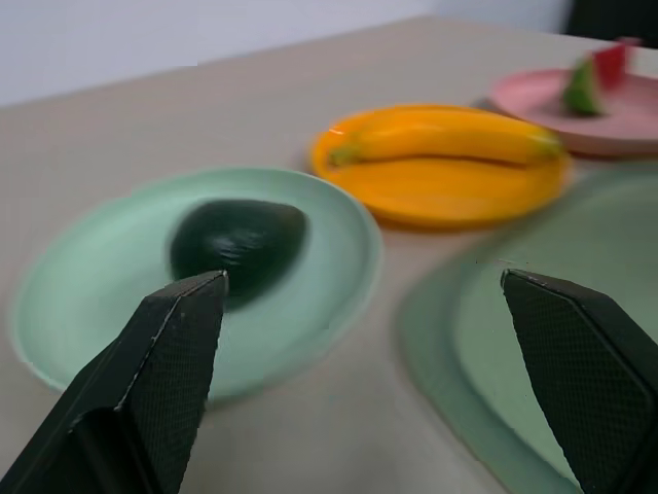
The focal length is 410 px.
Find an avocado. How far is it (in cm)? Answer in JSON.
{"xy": [252, 239], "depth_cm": 20.6}
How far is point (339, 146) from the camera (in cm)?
33.9
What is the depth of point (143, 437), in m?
0.061
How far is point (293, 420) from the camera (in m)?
0.165
